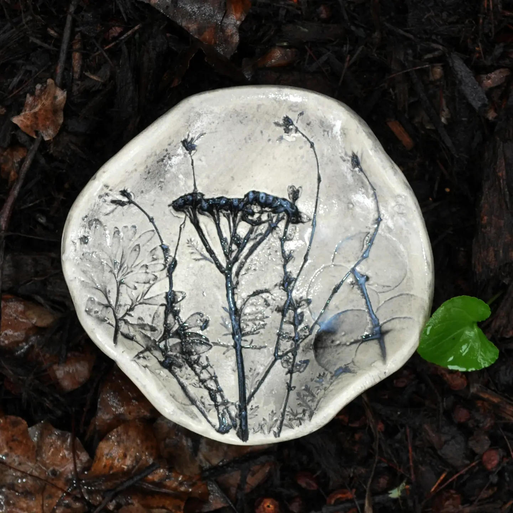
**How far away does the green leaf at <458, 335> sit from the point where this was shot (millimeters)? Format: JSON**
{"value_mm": 320}

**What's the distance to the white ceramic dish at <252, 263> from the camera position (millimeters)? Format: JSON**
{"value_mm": 327}

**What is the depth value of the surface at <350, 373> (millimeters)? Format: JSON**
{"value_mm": 317}

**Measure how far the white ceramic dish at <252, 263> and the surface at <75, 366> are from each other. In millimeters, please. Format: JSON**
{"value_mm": 97}

